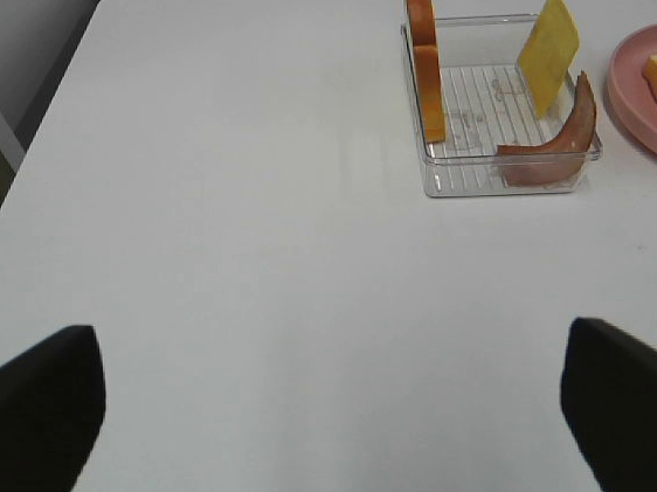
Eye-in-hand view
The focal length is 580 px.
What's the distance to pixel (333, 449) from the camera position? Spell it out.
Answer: Fourteen inches.
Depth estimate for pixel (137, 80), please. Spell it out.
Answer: Twenty-three inches.
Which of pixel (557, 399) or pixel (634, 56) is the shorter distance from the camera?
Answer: Pixel (557, 399).
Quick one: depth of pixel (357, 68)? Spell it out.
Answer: Twenty-three inches.
